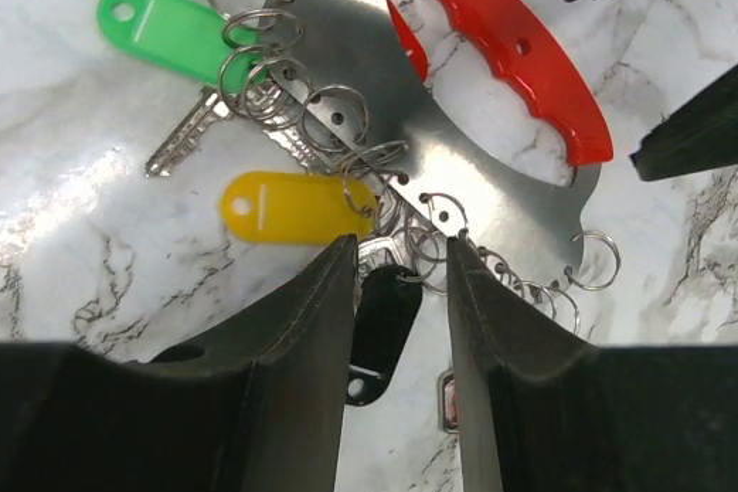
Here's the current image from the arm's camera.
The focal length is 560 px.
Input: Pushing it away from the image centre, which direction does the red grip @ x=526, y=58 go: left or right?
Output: right
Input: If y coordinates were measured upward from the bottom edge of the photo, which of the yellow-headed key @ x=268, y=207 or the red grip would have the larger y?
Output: the red grip
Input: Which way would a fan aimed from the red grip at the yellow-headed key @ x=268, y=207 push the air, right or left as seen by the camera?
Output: left
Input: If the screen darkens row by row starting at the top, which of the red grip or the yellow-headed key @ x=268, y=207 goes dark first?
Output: the red grip
